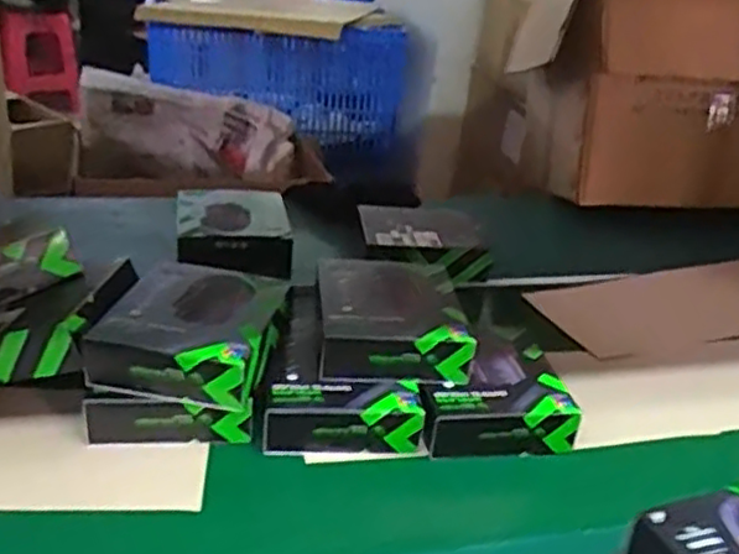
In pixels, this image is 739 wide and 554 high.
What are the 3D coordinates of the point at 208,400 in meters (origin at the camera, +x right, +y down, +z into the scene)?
(-0.153, 0.117, 0.753)

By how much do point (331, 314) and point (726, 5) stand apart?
967 millimetres

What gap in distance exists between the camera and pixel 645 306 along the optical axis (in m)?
1.121

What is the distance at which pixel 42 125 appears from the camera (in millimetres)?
2352

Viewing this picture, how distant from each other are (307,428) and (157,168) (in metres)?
1.306

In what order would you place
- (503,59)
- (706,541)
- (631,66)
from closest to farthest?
(706,541) → (631,66) → (503,59)

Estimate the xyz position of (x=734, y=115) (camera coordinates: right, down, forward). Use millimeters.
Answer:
(623, -275, 1359)

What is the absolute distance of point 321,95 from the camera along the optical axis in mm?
2038

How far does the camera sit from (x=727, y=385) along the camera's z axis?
971 millimetres

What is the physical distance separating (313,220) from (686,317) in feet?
2.007

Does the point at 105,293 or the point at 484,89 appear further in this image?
the point at 484,89

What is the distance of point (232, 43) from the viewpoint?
1886 mm

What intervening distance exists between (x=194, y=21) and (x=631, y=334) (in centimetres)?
118.9

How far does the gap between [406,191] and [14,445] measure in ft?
2.419

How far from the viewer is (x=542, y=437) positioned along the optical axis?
2.639 feet

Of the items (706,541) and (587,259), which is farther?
(587,259)

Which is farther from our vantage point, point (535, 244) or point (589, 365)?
point (535, 244)

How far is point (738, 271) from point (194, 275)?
2.712 feet

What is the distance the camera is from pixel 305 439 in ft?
2.547

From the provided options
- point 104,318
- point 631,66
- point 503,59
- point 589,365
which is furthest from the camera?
point 503,59

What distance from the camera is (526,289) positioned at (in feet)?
3.823

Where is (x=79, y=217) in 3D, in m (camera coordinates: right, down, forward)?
(-0.435, -0.089, 1.214)

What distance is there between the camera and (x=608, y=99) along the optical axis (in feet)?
4.462
